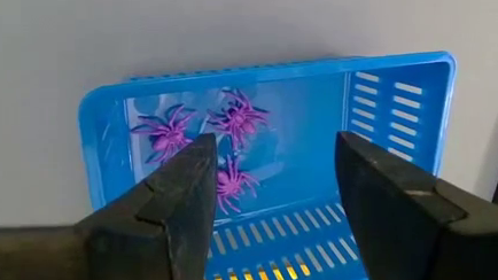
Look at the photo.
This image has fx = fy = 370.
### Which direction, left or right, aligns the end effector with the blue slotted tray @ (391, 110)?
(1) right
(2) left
1

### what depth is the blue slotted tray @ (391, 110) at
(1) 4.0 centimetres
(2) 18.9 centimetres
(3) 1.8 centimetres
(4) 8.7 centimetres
2

